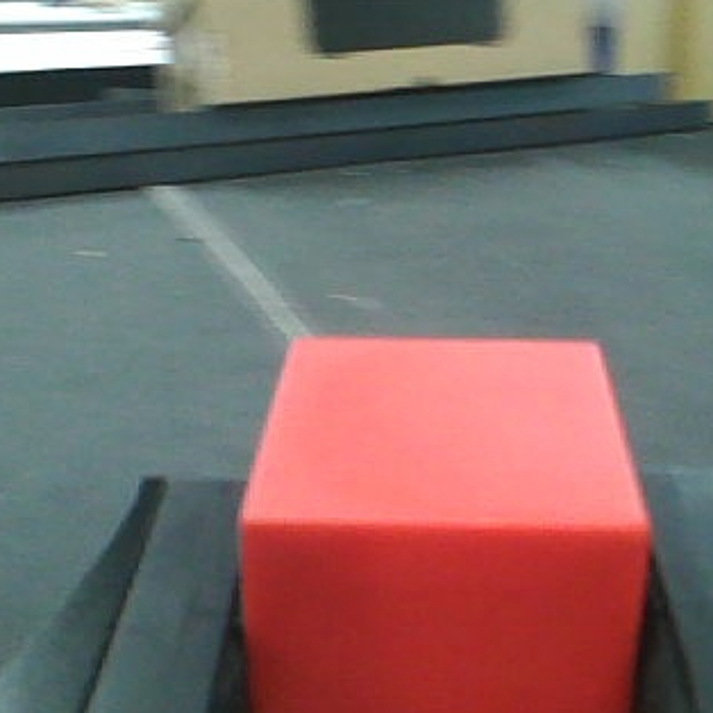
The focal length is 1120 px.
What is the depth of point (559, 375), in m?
0.115
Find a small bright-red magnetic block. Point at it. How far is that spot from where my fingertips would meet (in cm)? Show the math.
Where the fingertips would meet: at (428, 523), depth ≈ 12.0 cm
Small bright-red magnetic block: at (446, 532), depth ≈ 9.3 cm
Forward = object depth − fingertip depth = 9.3 − 12.0 = -2.7 cm
Right of the fingertips ≈ 0.1 cm
Down from the fingertips ≈ -0.6 cm
Straight-line distance = √(forward² + right² + down²) = √((-2.7)² + 0.1² + (-0.6)²) = 2.8 cm
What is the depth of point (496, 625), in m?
0.097
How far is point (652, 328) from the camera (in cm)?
87.4
